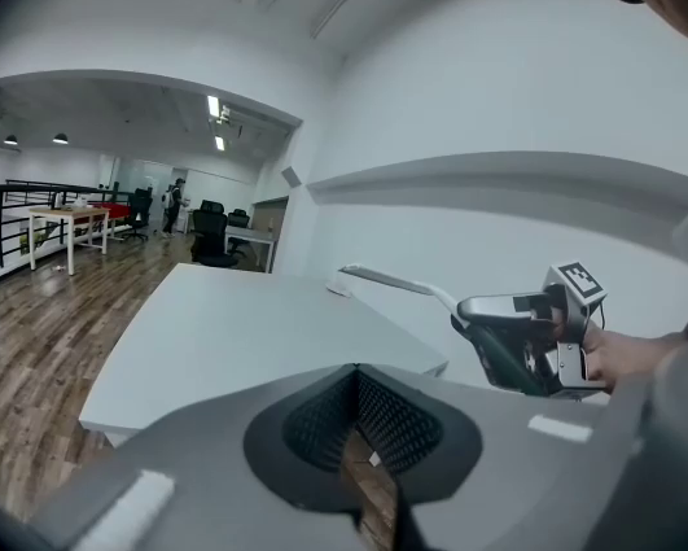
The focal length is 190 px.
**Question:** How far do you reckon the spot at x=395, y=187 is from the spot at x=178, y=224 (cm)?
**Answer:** 636.7 cm or so.

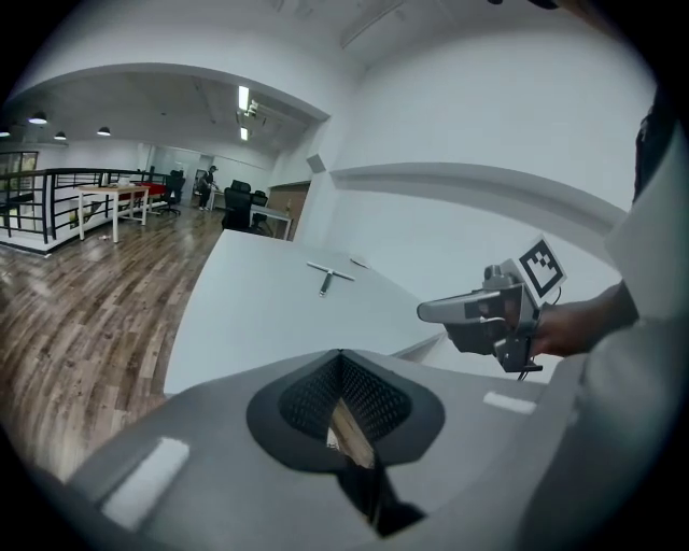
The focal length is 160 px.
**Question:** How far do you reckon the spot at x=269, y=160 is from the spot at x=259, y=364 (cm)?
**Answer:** 627.3 cm or so.

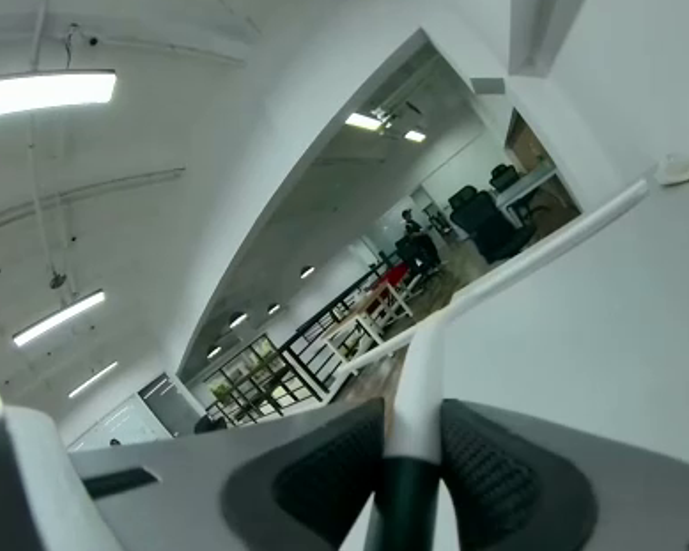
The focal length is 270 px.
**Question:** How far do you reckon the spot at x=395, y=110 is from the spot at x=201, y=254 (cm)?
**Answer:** 350.9 cm or so.

